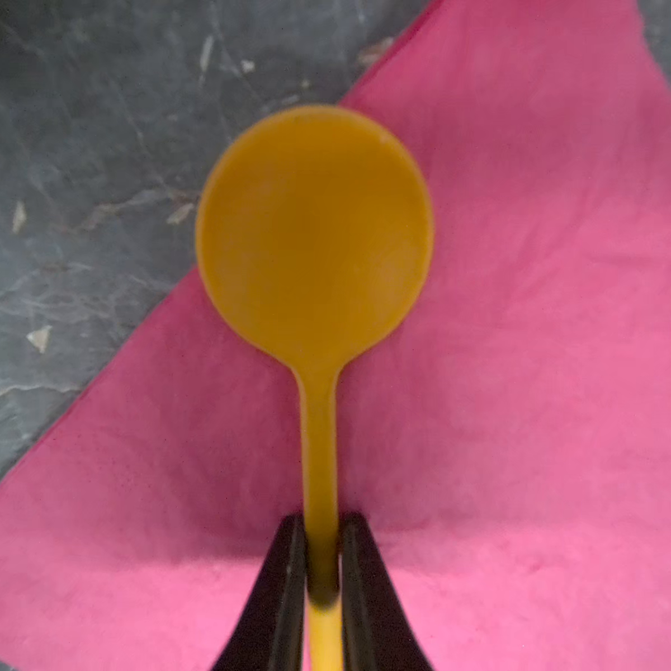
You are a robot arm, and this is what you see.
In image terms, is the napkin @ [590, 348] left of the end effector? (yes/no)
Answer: no
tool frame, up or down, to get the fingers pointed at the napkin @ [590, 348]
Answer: up
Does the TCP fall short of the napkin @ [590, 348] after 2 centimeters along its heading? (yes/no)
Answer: no
